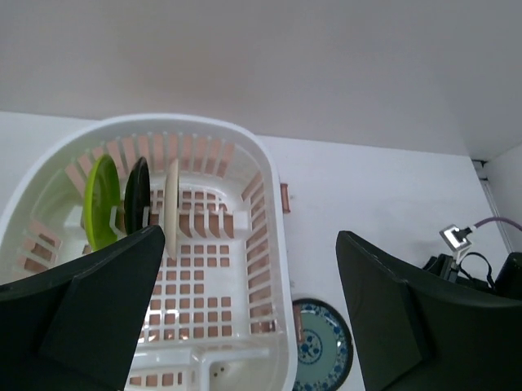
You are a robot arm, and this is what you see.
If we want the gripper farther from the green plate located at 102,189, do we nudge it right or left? right
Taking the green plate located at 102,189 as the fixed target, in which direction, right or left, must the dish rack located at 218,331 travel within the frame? left
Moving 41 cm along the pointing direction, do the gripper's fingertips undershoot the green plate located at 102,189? no
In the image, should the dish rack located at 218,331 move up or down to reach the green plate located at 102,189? up
